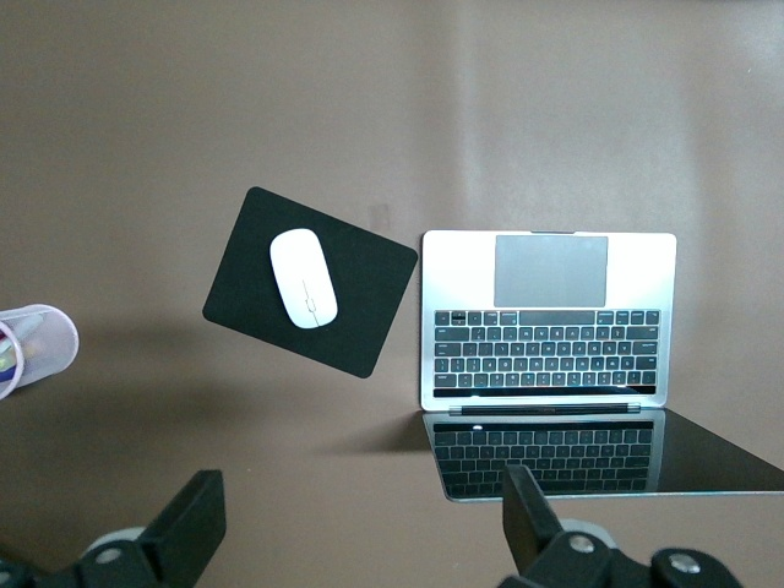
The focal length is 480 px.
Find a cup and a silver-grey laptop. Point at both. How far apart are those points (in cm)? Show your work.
Cup: at (39, 337), depth ≈ 49.8 cm
Silver-grey laptop: at (545, 324), depth ≈ 56.0 cm
Gap across the image ≈ 55.4 cm
Depth gap = 56.0 - 49.8 = 6.2 cm
Distance = √(gap across the image² + depth gap²) = √(55.4² + 6.2²) = 55.7 cm
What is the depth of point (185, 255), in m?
0.535
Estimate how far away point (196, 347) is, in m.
0.545
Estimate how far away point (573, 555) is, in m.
0.100
